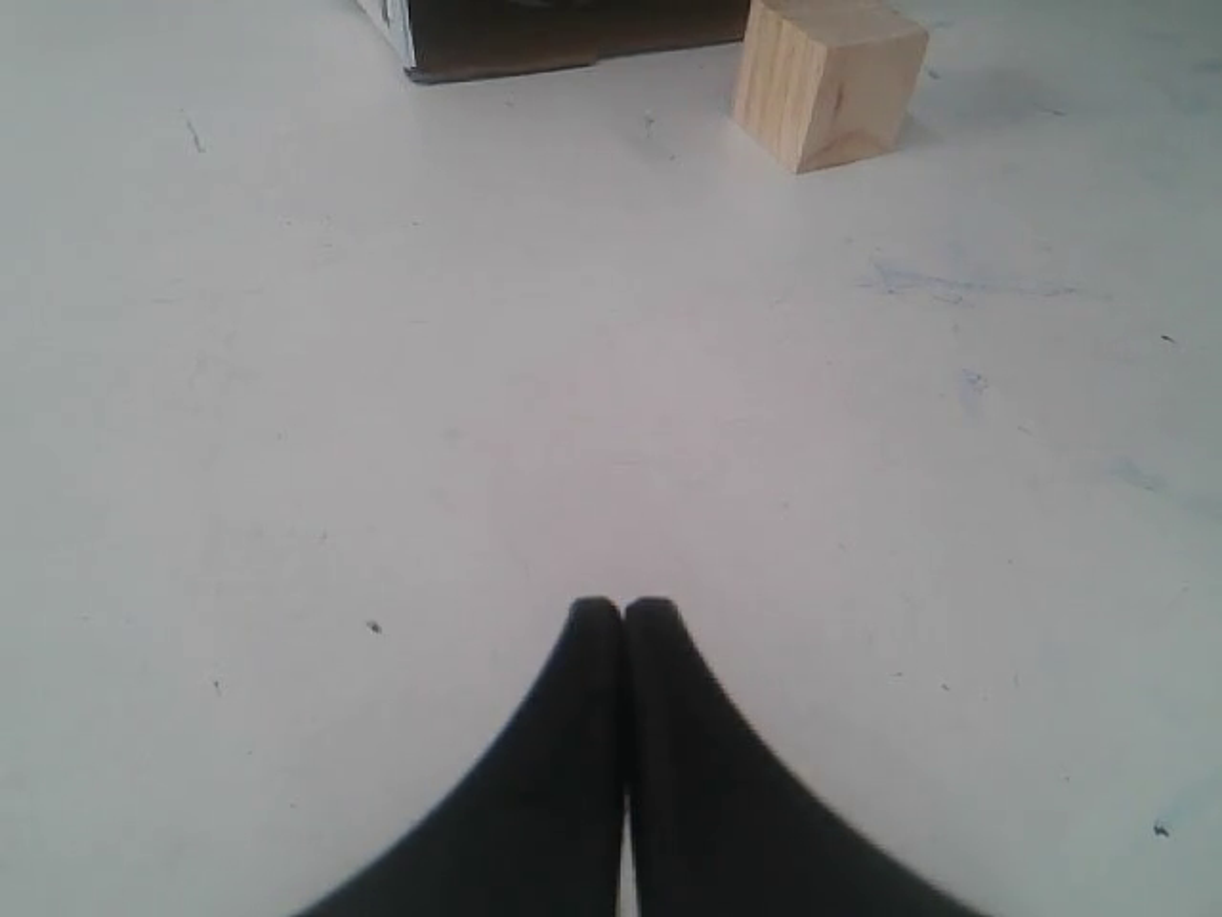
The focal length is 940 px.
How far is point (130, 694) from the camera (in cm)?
23.3
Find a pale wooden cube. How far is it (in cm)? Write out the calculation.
Position in the image: (825, 79)
Edges: (736, 86), (915, 86)
Size in the image = 915 - 736 = 179 px
True size ~ 8.4 cm
Distance = focal length * true size / size in the image = 940 * 8.4 / 179 = 44.1 cm
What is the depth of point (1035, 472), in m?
0.316
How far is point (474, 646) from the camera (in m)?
0.252
